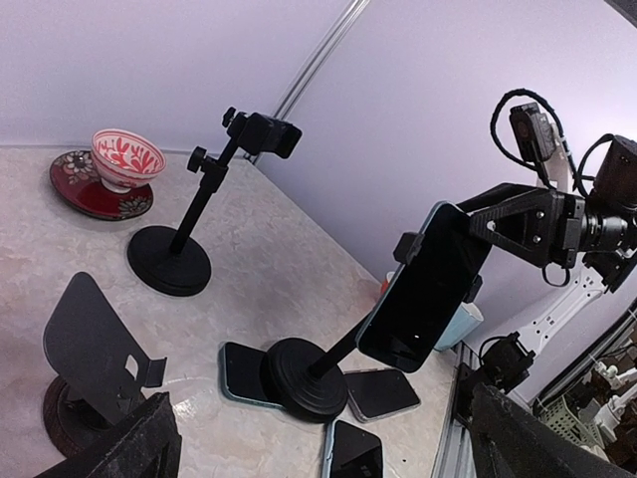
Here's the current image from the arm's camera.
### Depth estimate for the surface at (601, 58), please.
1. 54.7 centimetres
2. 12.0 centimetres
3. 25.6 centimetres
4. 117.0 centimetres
1

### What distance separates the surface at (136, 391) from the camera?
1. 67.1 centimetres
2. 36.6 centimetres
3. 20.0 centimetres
3

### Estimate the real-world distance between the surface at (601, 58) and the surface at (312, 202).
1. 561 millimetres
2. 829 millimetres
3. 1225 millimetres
2

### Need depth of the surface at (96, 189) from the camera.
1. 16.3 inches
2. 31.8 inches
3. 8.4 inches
1

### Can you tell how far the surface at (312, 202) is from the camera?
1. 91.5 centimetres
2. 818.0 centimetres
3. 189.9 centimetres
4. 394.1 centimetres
1

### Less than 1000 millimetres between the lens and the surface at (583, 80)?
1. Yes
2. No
1

